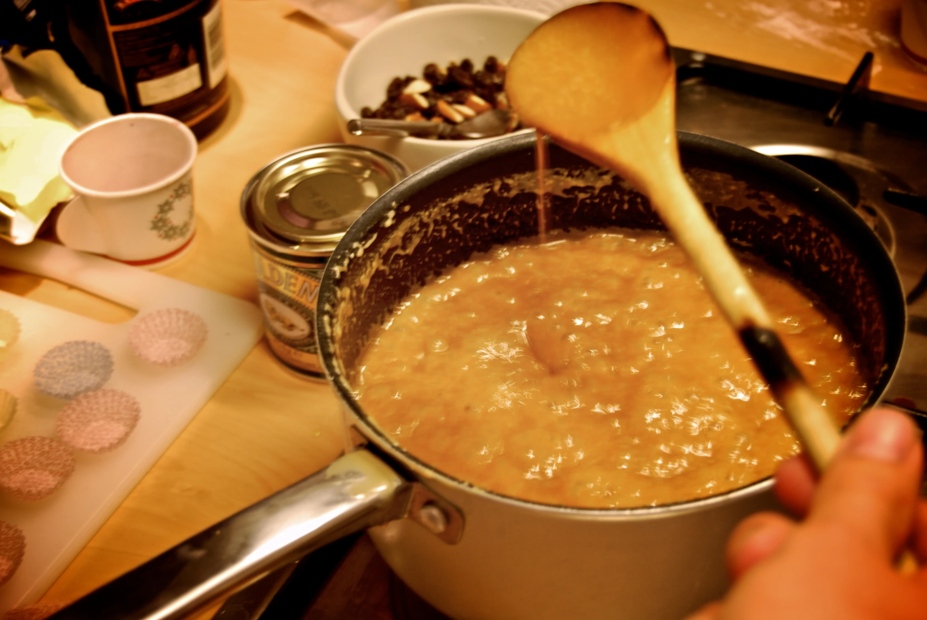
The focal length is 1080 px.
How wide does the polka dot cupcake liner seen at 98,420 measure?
For the polka dot cupcake liner seen at 98,420, the width is 4.0 cm.
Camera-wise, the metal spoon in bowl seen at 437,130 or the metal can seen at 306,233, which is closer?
Measured from the camera, the closer of the metal spoon in bowl seen at 437,130 and the metal can seen at 306,233 is the metal can.
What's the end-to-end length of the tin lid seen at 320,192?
The overall length of the tin lid seen at 320,192 works out to 7.4 cm.
